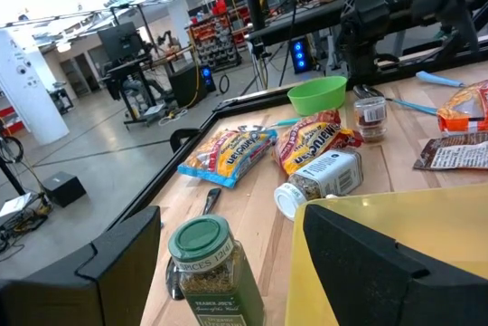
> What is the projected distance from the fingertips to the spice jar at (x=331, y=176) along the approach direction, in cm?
~21cm
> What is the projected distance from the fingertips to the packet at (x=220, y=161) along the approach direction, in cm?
~35cm
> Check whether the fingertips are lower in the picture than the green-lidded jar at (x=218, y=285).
no
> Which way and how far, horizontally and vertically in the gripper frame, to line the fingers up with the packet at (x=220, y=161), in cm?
right by 1cm / down by 10cm
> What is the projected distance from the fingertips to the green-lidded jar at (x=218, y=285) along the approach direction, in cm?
~6cm
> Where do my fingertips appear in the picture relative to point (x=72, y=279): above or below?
above
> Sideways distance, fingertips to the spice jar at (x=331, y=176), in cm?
right by 13cm
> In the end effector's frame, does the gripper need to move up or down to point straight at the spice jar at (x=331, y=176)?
down
